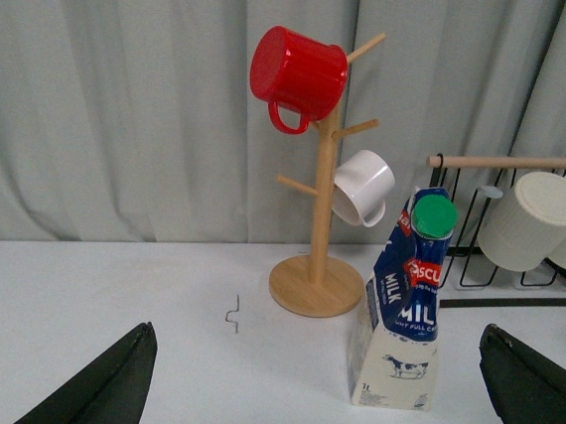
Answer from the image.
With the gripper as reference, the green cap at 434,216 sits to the right.
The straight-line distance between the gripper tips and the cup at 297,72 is 29.7 centimeters.
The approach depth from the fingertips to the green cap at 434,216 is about 17.3 centimeters.
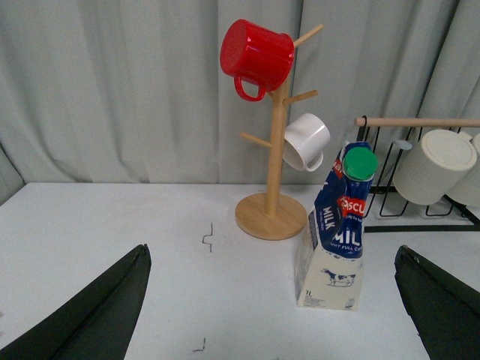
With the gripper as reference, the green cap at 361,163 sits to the right.
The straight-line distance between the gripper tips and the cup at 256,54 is 29.6 centimeters.
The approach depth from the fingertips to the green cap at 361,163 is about 17.3 centimeters.
